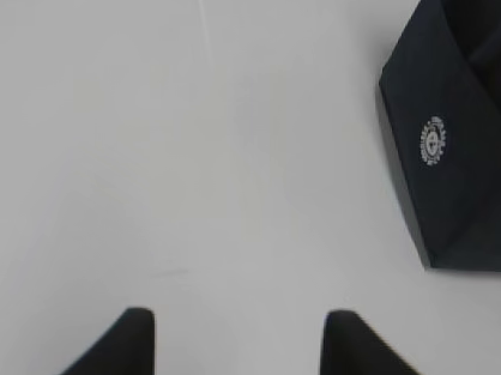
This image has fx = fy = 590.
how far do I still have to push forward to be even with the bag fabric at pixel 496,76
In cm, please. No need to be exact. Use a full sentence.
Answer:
For the fingertips to be even with the bag fabric at pixel 496,76, the arm must advance 26 centimetres.
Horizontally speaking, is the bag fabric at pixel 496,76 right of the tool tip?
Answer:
Yes
